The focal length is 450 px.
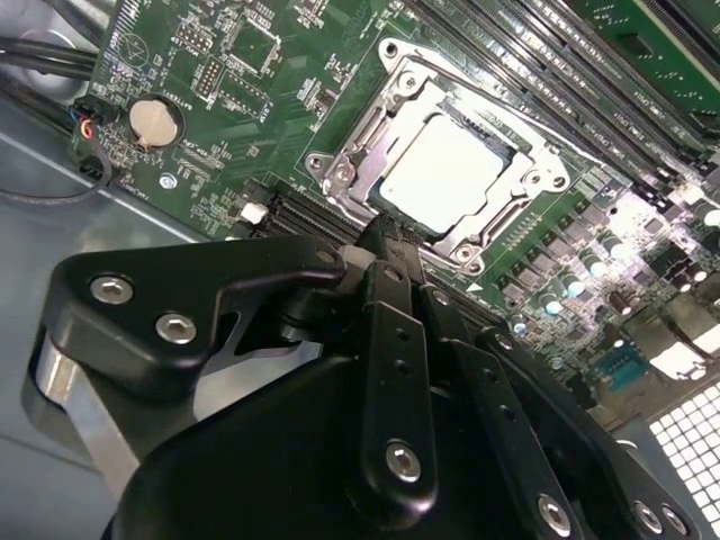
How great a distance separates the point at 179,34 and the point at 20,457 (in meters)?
0.153

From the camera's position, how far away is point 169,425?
0.067 meters

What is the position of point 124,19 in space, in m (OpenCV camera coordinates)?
(-0.091, -0.096, 0.171)

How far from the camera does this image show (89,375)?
0.222ft

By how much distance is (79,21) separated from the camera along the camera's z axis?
18.4 centimetres

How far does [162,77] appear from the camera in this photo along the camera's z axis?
182 mm

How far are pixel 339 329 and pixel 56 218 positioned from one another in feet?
0.446

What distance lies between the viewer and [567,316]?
238 mm

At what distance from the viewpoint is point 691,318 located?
0.706ft

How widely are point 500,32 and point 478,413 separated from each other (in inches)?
5.79

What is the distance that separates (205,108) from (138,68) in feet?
0.097

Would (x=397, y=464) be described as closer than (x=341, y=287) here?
Yes

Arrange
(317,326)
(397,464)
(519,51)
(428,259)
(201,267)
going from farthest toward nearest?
(428,259) → (519,51) → (317,326) → (201,267) → (397,464)

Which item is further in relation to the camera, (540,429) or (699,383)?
(699,383)

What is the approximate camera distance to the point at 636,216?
0.678 ft

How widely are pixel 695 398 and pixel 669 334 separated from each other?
0.111 feet

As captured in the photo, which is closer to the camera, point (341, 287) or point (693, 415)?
point (341, 287)

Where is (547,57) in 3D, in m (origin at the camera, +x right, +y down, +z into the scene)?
(0.073, -0.081, 0.171)

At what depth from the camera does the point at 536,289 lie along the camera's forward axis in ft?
0.753

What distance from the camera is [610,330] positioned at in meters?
0.238

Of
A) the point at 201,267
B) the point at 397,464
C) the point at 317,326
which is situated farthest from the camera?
the point at 317,326

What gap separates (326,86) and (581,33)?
0.098m

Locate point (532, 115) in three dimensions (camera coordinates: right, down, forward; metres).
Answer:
(0.072, -0.063, 0.183)
